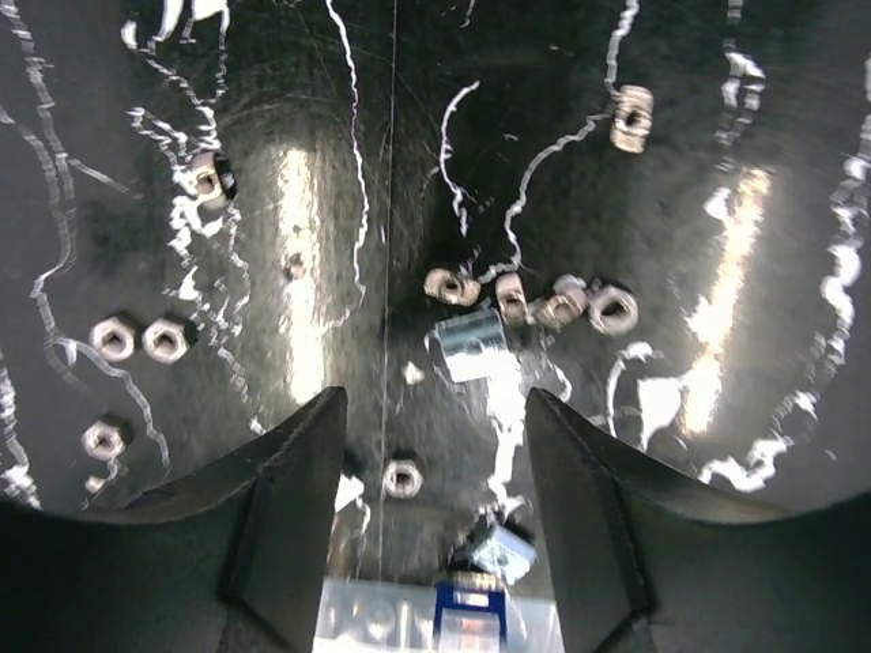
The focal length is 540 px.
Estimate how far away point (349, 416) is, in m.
0.183
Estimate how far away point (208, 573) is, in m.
0.063
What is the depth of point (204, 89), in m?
0.145
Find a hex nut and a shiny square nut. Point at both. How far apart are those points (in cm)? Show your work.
Hex nut: pixel (168, 343), depth ≈ 17.7 cm
Shiny square nut: pixel (104, 441), depth ≈ 19.5 cm
Difference in the image plane ≈ 5.0 cm
Depth difference = 19.5 - 17.7 = 1.8 cm
Total distance = √(difference in the image plane² + depth difference²) = √(5.0² + 1.8²) = 5.3 cm
